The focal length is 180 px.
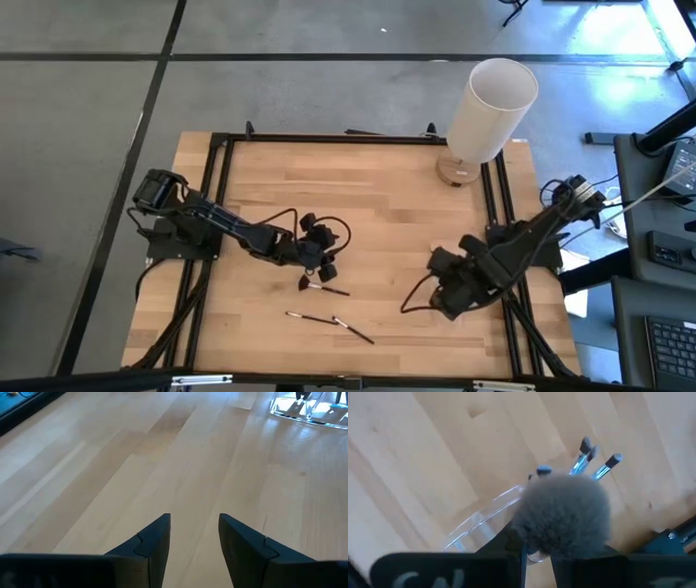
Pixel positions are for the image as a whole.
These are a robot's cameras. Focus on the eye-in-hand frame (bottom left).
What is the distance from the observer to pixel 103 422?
0.314m

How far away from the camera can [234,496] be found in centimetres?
21.3

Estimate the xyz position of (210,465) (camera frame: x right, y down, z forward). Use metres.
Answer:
(0.048, -0.036, 0.242)

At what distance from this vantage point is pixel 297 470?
0.751 feet

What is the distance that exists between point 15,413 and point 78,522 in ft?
0.912

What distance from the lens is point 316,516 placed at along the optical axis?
0.630 ft

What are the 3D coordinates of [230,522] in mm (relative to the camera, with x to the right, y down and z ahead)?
(28, 16, 92)

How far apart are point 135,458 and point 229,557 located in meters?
0.210

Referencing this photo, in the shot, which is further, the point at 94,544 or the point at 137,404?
the point at 137,404

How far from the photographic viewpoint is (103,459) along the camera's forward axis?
0.857ft

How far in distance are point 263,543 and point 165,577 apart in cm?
12.5

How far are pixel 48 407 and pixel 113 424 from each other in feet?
0.539

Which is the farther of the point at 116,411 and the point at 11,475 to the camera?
the point at 116,411

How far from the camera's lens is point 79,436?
0.296m

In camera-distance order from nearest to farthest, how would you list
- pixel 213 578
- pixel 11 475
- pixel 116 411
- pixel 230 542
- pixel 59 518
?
pixel 230 542, pixel 213 578, pixel 59 518, pixel 11 475, pixel 116 411

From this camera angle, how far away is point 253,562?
0.206 ft

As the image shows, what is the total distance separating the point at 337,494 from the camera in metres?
0.206
